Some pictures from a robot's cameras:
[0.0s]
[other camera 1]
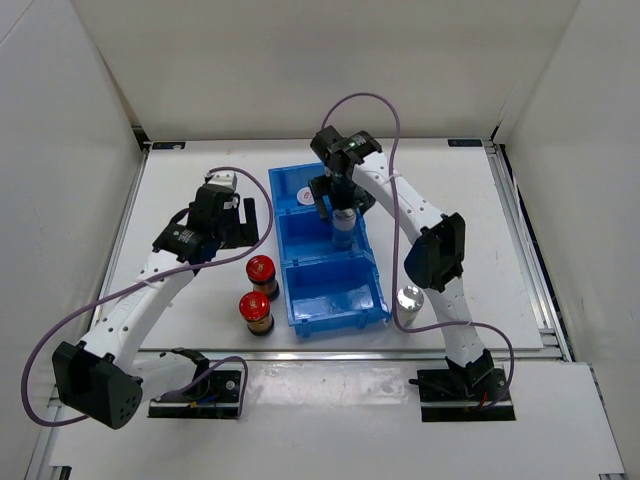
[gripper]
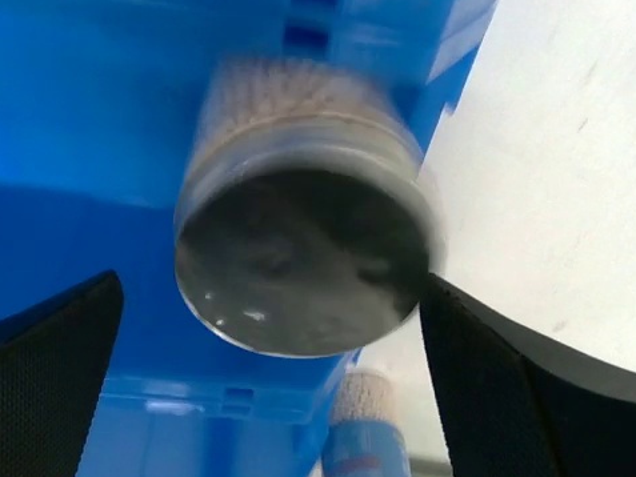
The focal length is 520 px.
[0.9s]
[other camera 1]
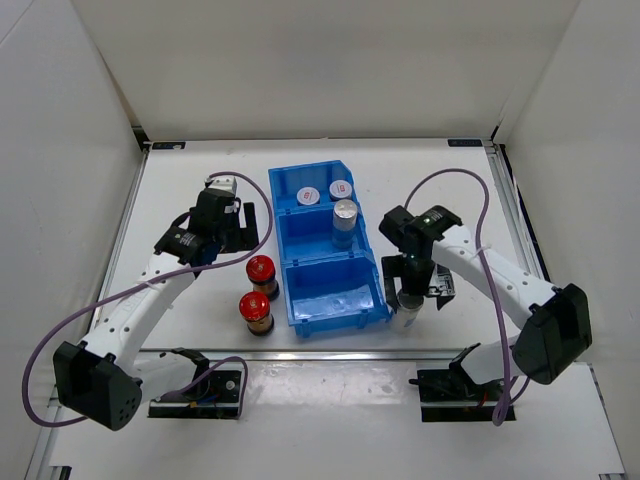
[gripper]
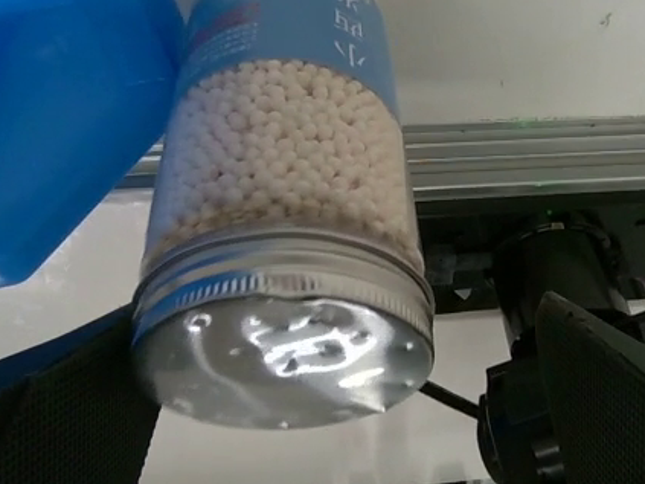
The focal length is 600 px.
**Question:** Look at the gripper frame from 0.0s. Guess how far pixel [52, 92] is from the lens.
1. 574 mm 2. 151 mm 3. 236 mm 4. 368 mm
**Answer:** 3

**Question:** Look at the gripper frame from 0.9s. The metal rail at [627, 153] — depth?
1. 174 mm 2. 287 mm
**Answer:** 2

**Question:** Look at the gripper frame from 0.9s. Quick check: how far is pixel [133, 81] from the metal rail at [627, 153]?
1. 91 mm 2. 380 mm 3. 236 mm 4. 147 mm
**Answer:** 3

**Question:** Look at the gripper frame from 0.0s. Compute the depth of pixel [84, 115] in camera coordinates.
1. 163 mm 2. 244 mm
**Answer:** 2

